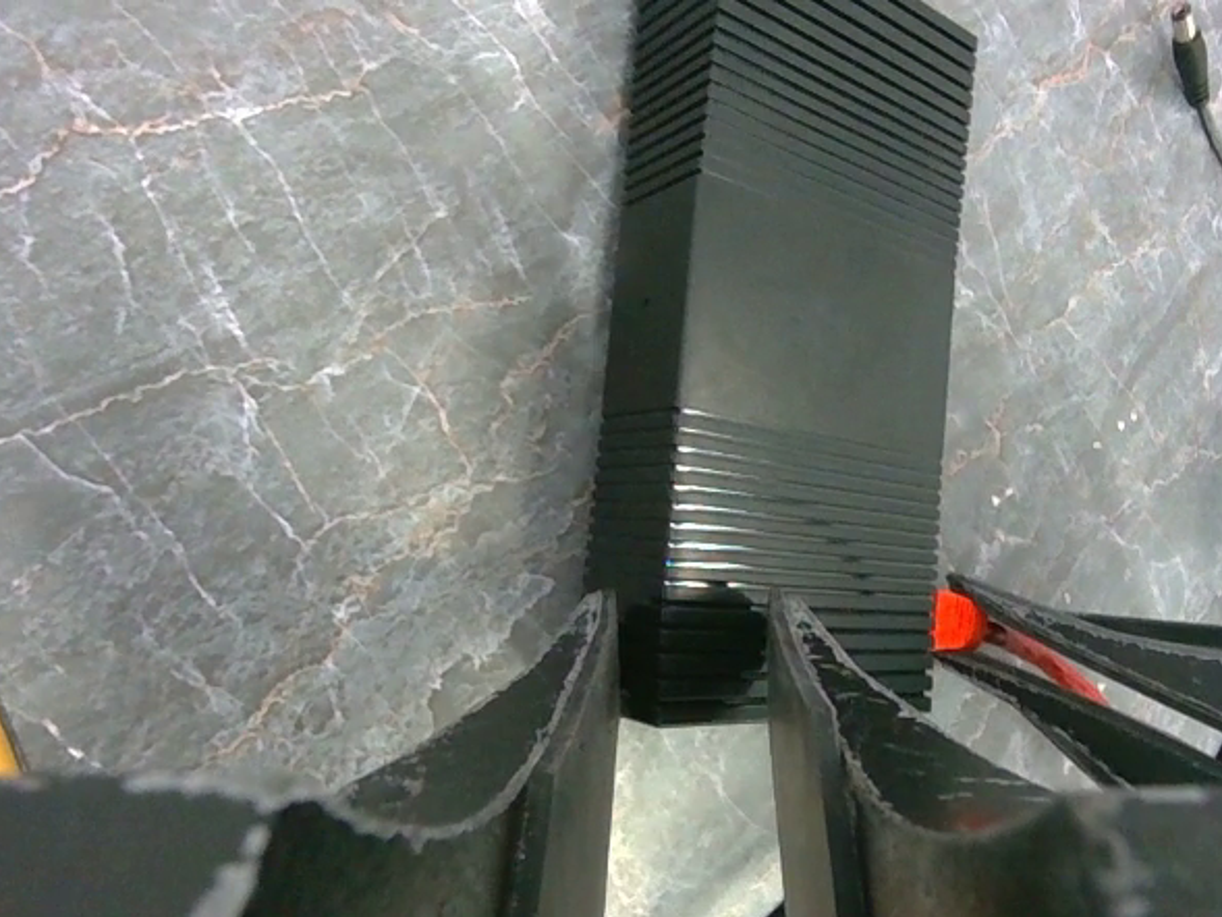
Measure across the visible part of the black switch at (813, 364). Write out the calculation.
True size: about 6.8 cm
Endpoints: (606, 350), (948, 374)
Apparent size = sqrt((948 - 606)^2 + (374 - 350)^2) = 343 px
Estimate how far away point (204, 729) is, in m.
0.135
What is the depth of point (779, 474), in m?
0.158
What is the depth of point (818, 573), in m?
0.162
